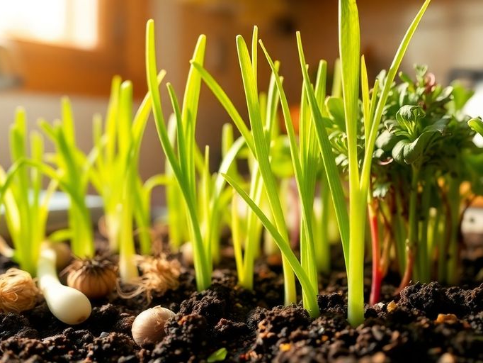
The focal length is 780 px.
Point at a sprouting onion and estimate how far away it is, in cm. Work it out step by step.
Location: (182, 148)
Opposite edges: (149, 20), (204, 288)
Size in the image = sqrt((204 - 149)**2 + (288 - 20)**2) = 274 px
Actual size ~ 15.2 cm
Distance from the camera = focal length * actual size / size in the image = 780 * 15.2 / 274 = 43.3 cm
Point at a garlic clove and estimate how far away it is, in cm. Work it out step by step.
Location: (150, 325)
Opposite edges: (134, 340), (168, 308)
Size in the image = sqrt((168 - 134)**2 + (340 - 308)**2) = 47 px
Actual size ~ 2.3 cm
Distance from the camera = focal length * actual size / size in the image = 780 * 2.3 / 47 = 38.2 cm
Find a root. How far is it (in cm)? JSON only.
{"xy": [5, 295], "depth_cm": 42.9}
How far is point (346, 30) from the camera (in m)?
0.36
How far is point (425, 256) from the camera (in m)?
0.46
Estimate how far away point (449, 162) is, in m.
0.42
